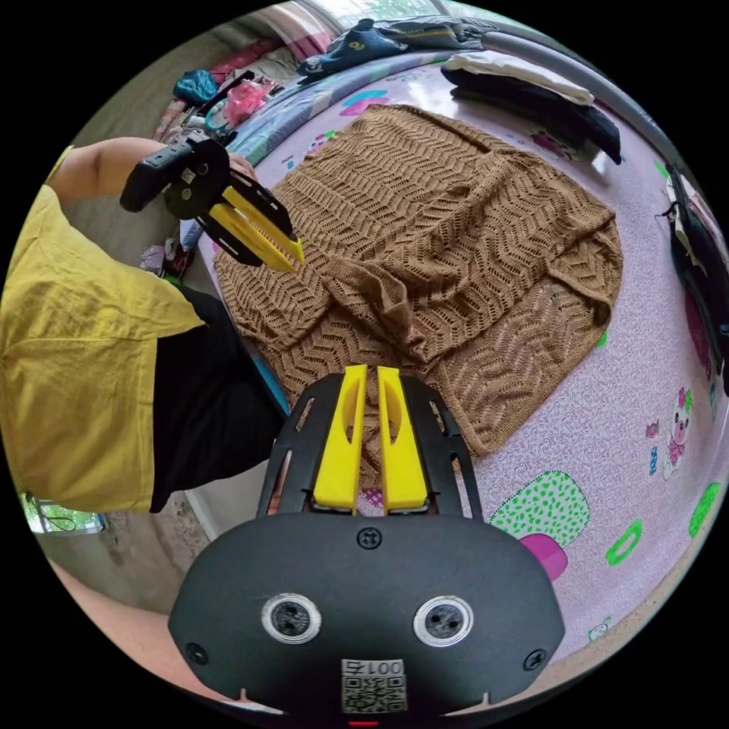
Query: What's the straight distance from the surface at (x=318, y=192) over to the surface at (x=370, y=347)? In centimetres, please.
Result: 30.9 cm
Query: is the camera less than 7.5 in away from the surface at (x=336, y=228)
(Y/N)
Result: N
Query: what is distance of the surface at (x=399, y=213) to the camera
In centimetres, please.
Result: 24.1 cm
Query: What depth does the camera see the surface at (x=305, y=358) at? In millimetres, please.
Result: 278 mm
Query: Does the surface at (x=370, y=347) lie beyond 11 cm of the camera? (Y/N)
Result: Y
